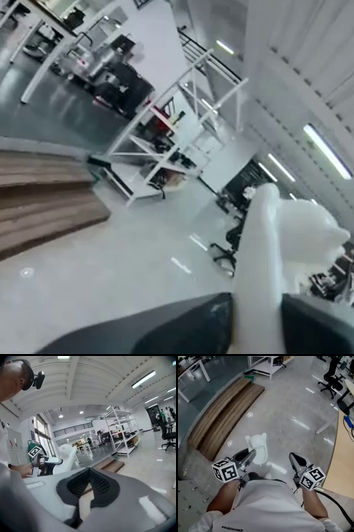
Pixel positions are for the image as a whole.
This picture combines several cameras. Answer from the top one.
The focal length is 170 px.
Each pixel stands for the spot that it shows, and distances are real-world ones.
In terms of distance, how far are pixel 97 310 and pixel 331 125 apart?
3.097 metres

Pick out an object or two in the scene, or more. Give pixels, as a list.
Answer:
- soap dish [267, 303]

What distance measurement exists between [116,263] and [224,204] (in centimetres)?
455.9

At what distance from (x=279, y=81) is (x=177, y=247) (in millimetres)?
3009

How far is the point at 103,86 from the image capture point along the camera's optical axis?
3663 mm

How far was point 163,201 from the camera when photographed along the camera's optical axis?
9.470 feet

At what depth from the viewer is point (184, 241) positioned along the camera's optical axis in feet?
7.337

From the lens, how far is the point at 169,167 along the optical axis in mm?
2127

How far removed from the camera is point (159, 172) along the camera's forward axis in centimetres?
274.3

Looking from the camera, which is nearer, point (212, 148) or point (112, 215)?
point (112, 215)

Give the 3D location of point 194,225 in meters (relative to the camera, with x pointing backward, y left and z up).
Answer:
(-2.930, -0.257, -0.807)

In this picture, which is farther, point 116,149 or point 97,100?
point 97,100

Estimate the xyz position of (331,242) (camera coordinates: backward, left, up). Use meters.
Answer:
(-0.070, -0.087, -0.037)

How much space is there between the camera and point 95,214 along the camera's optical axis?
143.5 centimetres

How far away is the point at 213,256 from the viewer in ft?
7.791

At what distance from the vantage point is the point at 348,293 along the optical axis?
54.2 centimetres

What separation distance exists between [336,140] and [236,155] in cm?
325.7

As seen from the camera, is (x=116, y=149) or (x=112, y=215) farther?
(x=116, y=149)
